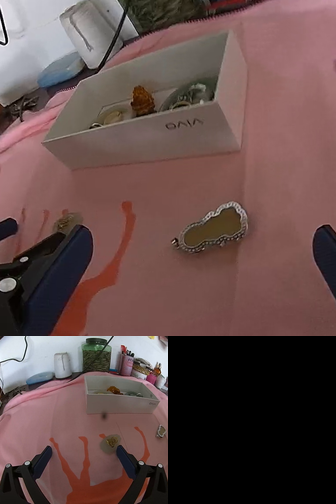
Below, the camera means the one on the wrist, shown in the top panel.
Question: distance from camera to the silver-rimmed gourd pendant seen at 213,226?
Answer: 15.2 centimetres

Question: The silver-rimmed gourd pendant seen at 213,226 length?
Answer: 4.3 centimetres

